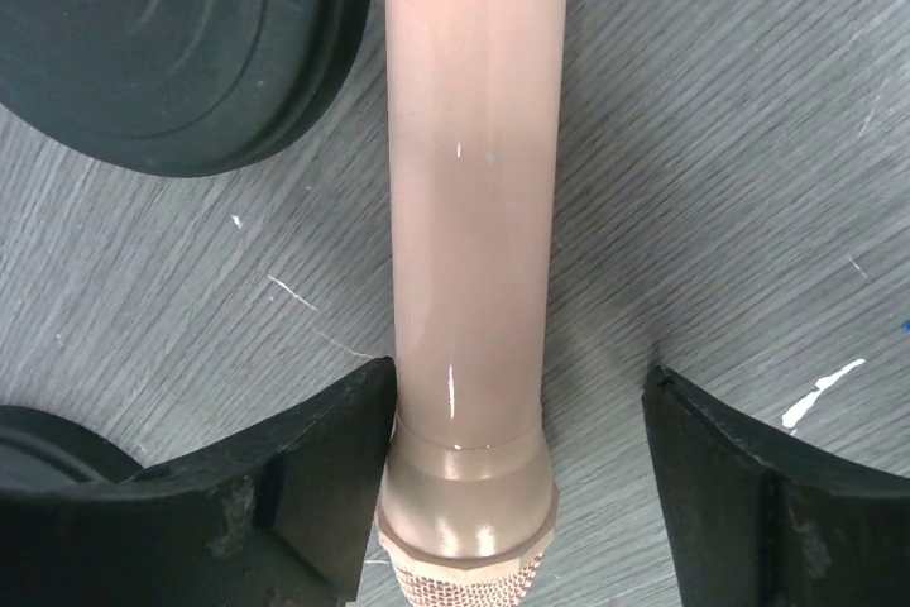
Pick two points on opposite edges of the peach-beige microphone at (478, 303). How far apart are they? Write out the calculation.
Actual size ≈ 3.3 cm
Edge pixels: (394, 302), (546, 304)
Size in the image = √((546 - 394)² + (304 - 302)²) = 152 px
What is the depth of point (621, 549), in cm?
18.1
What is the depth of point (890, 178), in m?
0.116
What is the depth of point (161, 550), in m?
0.056
